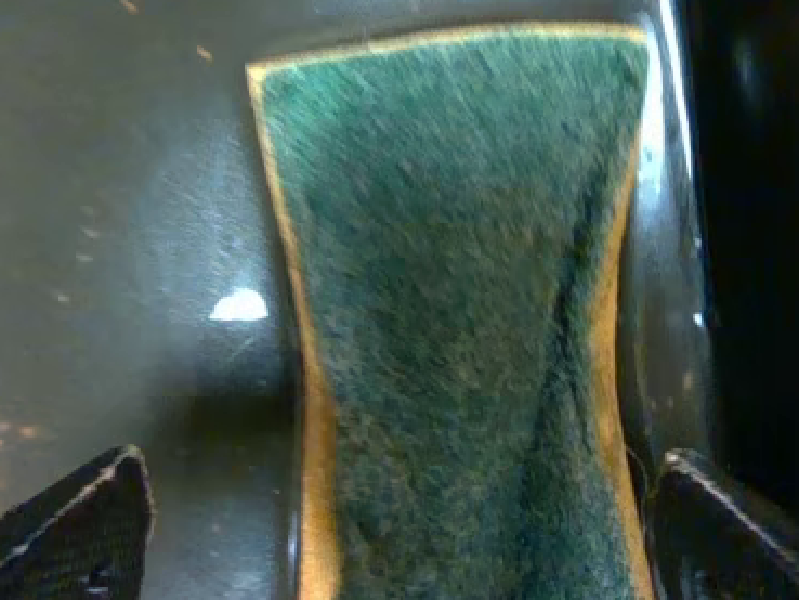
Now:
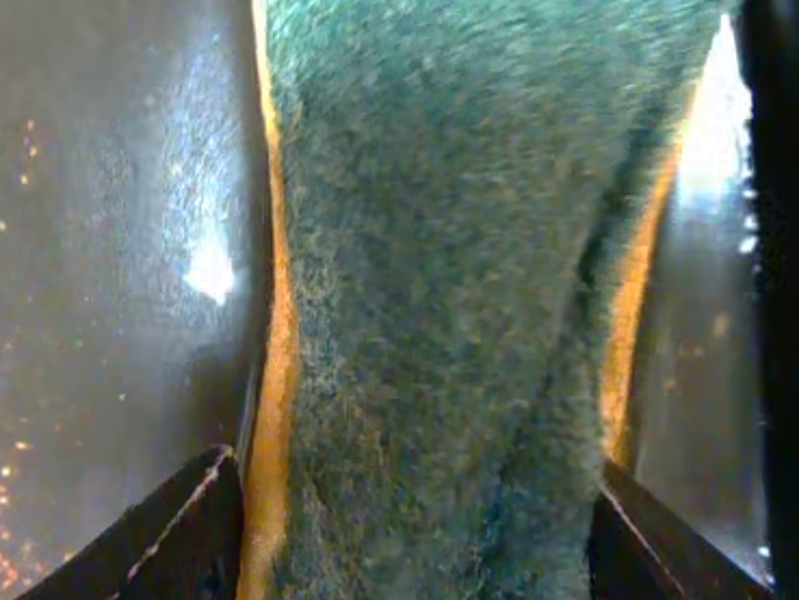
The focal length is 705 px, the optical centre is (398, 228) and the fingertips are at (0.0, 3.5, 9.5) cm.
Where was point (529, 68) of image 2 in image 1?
[490, 161]
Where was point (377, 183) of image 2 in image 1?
[379, 267]
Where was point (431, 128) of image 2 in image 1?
[417, 219]
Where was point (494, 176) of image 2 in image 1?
[473, 250]
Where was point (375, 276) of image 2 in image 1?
[387, 343]
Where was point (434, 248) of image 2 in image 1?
[431, 314]
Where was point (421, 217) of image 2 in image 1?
[417, 291]
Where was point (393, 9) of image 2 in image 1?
[375, 129]
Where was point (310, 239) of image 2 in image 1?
[331, 320]
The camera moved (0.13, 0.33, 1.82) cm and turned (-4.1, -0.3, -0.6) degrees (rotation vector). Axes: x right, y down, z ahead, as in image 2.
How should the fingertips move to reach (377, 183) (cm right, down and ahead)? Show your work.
Same point in image 1: (379, 267)
Lens distortion: small
Without the rotation = (379, 267) rotated by (4.1, 0.3, 0.6) degrees = (383, 216)
Parallax in y = 216 - 183 = 33 px
Pixels from centre = 216 - 228 = -12 px
Depth = (focal length × move down - pixels from centre × move ahead) / parallax = (705 × 0.33 - (-12) × 1.82) / 33 = (232.65 - (-21.84)) / 33 = 254.49 / 33 = 7.7 cm
Right of the camera = (x - centre x) × depth / focal length = (377 - 398) × 7.7 / 705 = -0.2 cm
Down from the camera = (y - centre y) × depth / focal length = (183 - 228) × 7.7 / 705 = -0.5 cm
Offset = (right, down, depth) - fingertips = (-0.2, -0.5, 7.7) - (0.0, 3.5, 9.5) = (-0.2, -4.0, -1.8) cm
Would the fingertips close on that exact spot? no
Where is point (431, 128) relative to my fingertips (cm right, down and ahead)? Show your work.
Same point in image 1: (417, 219)
Lens distortion: small
Without the rotation = (417, 219) rotated by (4.1, 0.3, 0.6) degrees = (421, 169)
Parallax in y = 169 - 128 = 41 px
Pixels from centre = 169 - 228 = -59 px
Depth = (focal length × move down - pixels from centre × move ahead) / parallax = (705 × 0.33 - (-59) × 1.82) / 41 = (232.65 - (-107.38)) / 41 = 340.03 / 41 = 8.3 cm
Right of the camera = (x - centre x) × depth / focal length = (431 - 398) × 8.3 / 705 = 0.4 cm
Down from the camera = (y - centre y) × depth / focal length = (128 - 228) × 8.3 / 705 = -1.2 cm
Offset = (right, down, depth) - fingertips = (0.4, -1.2, 8.3) - (0.0, 3.5, 9.5) = (0.4, -4.7, -1.2) cm
Would the fingertips close on that exact spot? no
